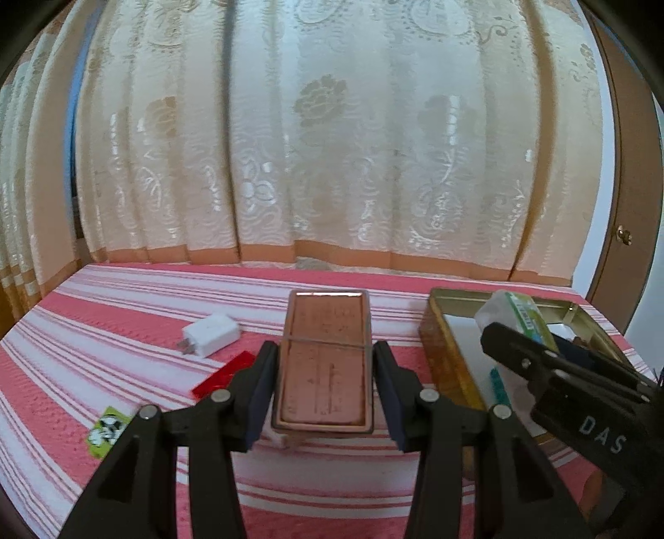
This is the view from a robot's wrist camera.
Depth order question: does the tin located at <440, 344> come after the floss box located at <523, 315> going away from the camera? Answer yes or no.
yes
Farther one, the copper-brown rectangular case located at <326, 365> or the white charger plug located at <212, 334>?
the white charger plug
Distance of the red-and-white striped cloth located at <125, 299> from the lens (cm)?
roughly 28.5 centimeters
